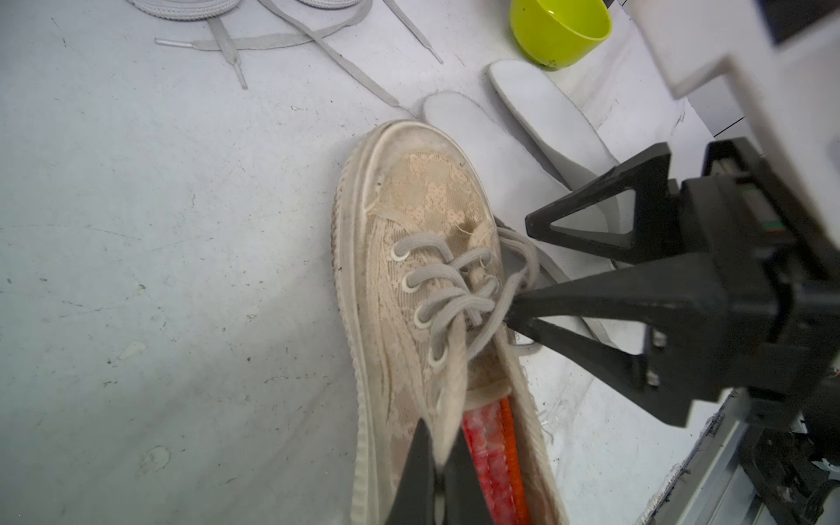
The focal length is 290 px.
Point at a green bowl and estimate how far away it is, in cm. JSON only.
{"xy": [558, 28], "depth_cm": 27.8}
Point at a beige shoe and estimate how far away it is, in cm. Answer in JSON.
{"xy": [424, 298], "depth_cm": 12.1}
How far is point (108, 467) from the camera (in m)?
0.12
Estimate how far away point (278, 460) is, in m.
0.14
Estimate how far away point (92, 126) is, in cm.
15.4
